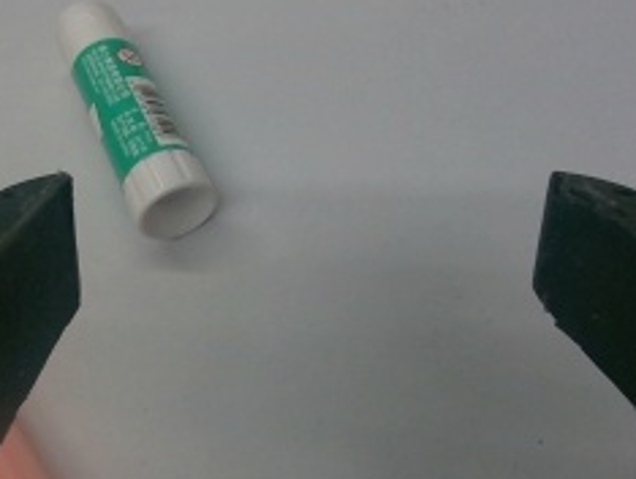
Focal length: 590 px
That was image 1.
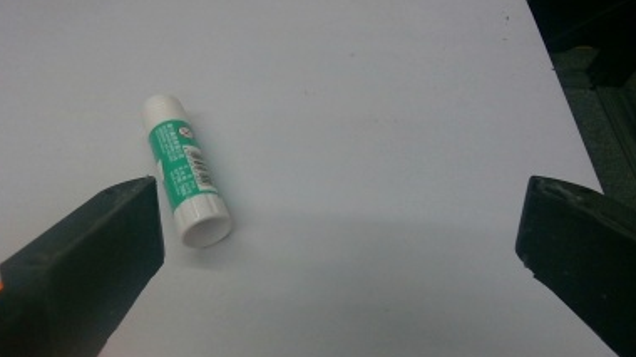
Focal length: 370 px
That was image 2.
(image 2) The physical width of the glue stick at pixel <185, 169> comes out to 23 mm.
